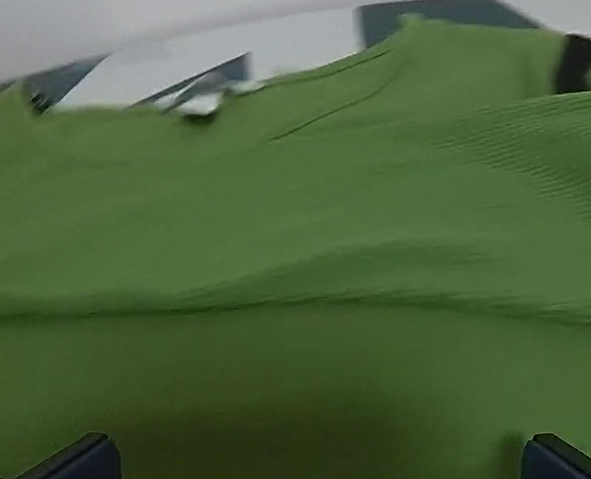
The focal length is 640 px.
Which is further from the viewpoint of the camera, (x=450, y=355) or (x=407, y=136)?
(x=407, y=136)

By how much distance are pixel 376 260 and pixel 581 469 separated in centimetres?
11.3

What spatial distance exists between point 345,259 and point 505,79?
14.4 cm

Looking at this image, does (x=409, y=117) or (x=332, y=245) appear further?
(x=409, y=117)

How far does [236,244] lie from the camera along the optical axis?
227mm

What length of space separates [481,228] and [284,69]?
0.166 meters

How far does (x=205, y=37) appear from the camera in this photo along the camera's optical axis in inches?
15.27

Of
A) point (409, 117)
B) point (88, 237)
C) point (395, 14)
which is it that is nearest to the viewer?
point (88, 237)

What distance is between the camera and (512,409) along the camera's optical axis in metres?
0.170

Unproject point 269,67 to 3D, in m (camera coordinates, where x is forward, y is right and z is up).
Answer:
(0.342, -0.014, 0.092)

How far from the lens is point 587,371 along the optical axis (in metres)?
0.175

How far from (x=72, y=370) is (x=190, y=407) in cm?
4.5

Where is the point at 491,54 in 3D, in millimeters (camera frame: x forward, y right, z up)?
(306, 96, 93)

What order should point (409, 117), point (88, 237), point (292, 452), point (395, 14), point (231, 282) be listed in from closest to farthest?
point (292, 452) < point (231, 282) < point (88, 237) < point (409, 117) < point (395, 14)

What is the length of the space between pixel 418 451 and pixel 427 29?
233mm

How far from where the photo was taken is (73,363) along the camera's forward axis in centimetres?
20.4

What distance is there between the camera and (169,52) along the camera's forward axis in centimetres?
38.1

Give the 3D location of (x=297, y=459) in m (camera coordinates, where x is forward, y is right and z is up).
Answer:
(0.171, 0.000, -0.060)

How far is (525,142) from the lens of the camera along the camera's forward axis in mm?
234

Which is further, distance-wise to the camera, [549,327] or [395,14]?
[395,14]

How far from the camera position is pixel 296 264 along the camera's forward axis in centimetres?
21.0

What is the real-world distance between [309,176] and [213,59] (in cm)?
14.5

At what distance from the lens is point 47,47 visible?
0.404 meters
